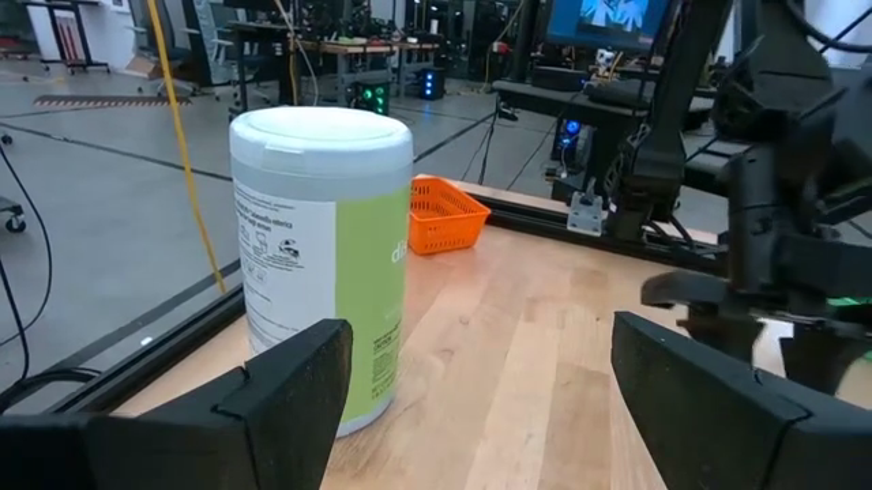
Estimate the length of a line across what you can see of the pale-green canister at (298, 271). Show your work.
Physical span ≈ 10.1 cm
Edges: (241, 271), (405, 271)
Span in the image = 405 − 241 = 164 px
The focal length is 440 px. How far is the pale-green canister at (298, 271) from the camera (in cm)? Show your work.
Distance = focal length × physical span ÷ span in the image = 440 × 10.1 ÷ 164 = 27.1 cm
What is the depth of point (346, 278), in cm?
25.8
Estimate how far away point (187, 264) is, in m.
2.046
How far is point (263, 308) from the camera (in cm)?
27.0
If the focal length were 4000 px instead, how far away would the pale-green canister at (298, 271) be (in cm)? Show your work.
Distance = focal length × physical span ÷ span in the image = 4000 × 10.1 ÷ 164 = 246.3 cm
